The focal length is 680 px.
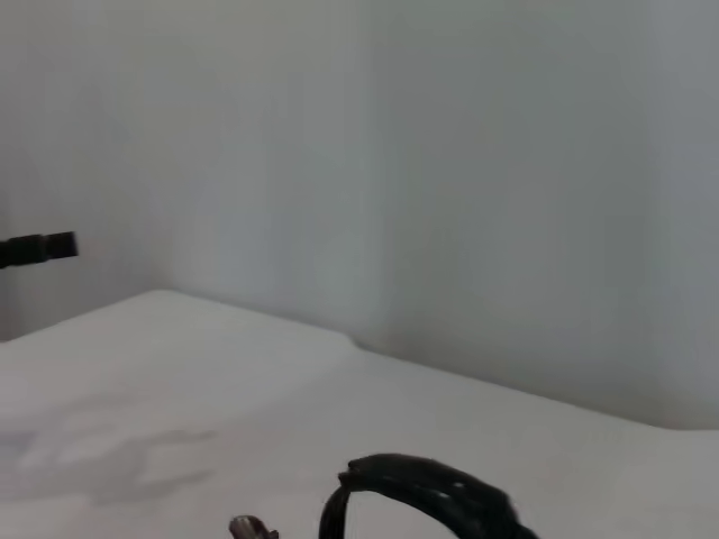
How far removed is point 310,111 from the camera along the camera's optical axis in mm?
704

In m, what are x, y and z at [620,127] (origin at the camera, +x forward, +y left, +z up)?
(0.500, -0.185, 0.105)

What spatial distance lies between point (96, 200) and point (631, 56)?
848 millimetres

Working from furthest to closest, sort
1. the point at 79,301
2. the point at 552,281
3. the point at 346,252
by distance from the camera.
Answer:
the point at 79,301
the point at 346,252
the point at 552,281

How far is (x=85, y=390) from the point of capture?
0.69 m

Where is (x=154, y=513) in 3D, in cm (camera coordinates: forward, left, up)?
(47.4, 14.7, -16.8)

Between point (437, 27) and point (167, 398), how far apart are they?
0.42 m

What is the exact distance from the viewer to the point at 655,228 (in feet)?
1.66

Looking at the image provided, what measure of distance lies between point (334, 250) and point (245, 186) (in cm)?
15.0

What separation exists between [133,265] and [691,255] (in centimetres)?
82.7

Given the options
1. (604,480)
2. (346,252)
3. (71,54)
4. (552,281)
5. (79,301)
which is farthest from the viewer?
(79,301)

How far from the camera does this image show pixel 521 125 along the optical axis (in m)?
0.55

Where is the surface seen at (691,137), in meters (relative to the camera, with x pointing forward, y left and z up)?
(0.470, -0.221, 0.091)

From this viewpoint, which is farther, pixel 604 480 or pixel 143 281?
pixel 143 281

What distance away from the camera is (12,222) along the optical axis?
4.344 feet

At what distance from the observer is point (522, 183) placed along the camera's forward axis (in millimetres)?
570

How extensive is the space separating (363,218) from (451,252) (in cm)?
11.0

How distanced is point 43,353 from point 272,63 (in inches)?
17.20

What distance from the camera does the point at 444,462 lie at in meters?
0.50

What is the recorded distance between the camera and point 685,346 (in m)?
0.52

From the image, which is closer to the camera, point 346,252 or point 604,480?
point 604,480

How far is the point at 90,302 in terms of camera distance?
118.6cm

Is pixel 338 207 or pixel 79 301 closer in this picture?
pixel 338 207
